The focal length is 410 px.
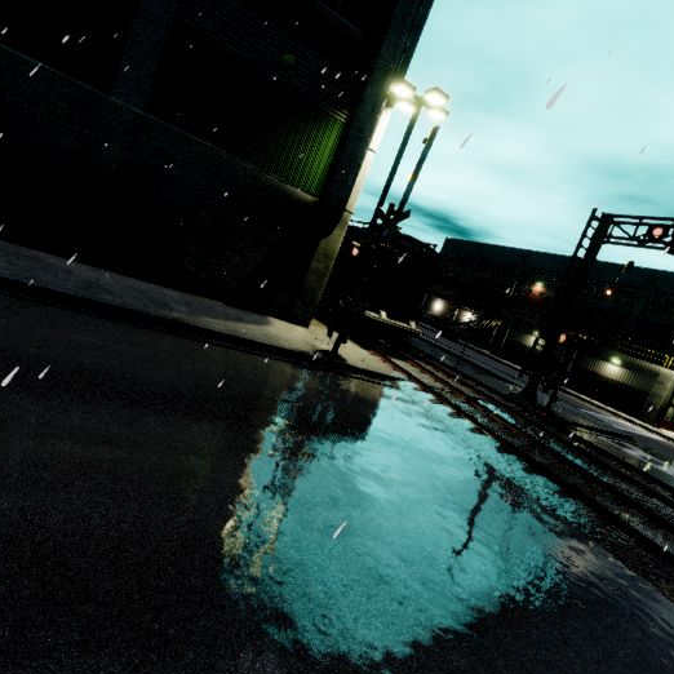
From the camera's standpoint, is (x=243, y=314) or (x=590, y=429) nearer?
(x=243, y=314)

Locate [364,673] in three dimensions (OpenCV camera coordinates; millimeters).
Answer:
(209, 2656, 3485)

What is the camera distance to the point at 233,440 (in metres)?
6.17

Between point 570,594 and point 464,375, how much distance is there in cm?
1517

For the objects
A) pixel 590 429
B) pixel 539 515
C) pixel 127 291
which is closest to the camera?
pixel 539 515

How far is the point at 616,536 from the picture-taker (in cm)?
834

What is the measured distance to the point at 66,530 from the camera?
3.56 m

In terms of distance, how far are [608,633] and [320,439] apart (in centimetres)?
448

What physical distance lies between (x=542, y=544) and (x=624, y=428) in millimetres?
27225

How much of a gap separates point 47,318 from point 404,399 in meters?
9.43

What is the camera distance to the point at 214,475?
16.9 ft

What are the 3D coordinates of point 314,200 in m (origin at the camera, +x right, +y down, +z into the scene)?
(-0.89, -5.23, 15.48)

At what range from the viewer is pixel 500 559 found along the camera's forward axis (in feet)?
19.7

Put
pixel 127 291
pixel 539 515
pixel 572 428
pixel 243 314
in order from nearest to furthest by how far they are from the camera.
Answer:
pixel 539 515
pixel 127 291
pixel 243 314
pixel 572 428

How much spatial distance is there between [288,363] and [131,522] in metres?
7.74

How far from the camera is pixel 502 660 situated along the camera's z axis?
167 inches

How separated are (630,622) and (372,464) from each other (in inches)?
152

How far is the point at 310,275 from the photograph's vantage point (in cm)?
1616

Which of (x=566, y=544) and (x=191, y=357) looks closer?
(x=566, y=544)

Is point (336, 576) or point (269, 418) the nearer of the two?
point (336, 576)

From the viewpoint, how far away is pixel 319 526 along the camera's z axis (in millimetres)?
5067

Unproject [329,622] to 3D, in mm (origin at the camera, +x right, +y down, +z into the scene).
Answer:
(-73, 2493, 3804)

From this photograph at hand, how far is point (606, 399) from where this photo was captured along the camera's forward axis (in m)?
39.3
